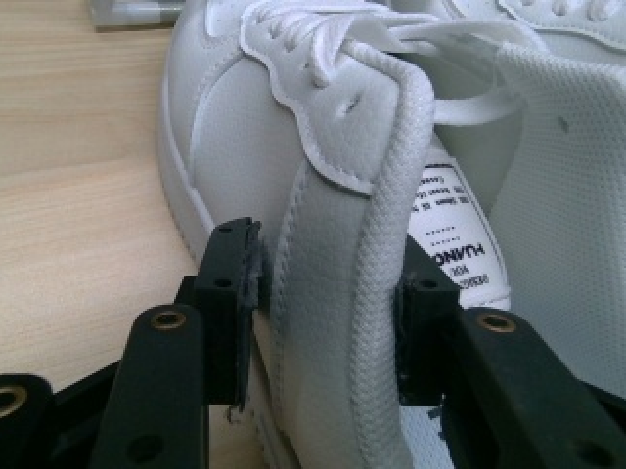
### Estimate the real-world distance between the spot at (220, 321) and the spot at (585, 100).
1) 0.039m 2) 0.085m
2

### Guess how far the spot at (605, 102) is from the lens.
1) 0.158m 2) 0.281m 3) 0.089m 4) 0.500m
3

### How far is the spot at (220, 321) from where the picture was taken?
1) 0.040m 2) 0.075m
2

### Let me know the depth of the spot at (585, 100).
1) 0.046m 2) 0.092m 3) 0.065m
2

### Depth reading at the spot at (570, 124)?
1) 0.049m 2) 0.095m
2

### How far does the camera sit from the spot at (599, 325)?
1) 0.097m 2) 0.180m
1

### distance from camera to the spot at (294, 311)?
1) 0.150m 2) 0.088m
2

